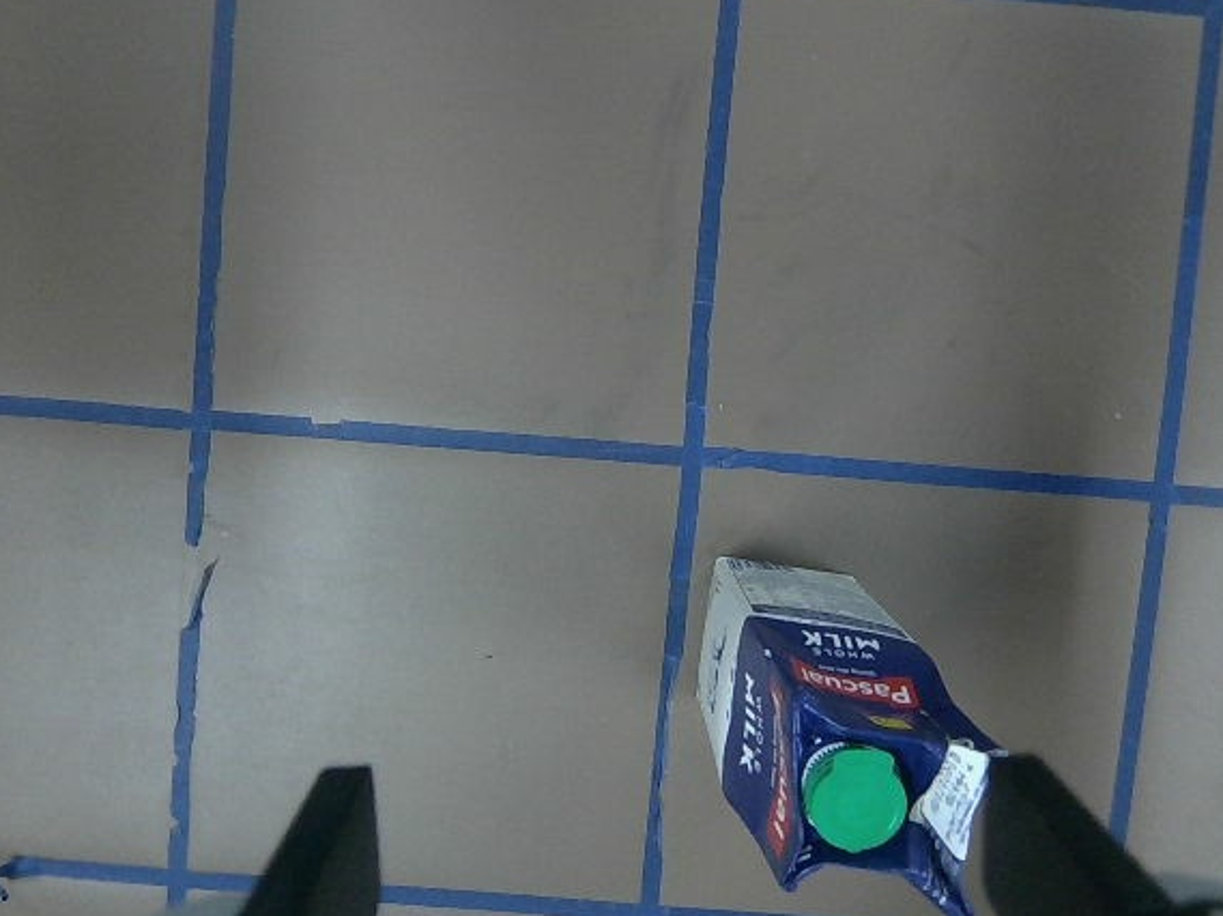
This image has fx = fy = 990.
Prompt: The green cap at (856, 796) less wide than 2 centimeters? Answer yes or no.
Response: no

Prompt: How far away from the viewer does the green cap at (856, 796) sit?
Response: 12.3 inches

